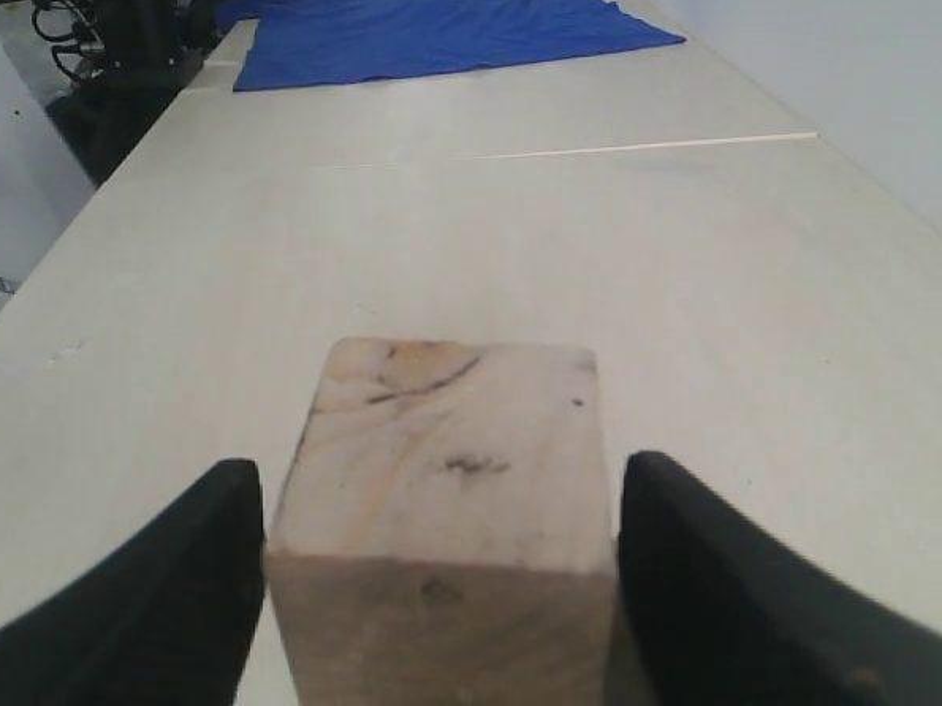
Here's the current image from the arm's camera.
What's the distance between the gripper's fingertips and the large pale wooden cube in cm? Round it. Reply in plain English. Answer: The separation between the fingertips and the large pale wooden cube measures 4cm.
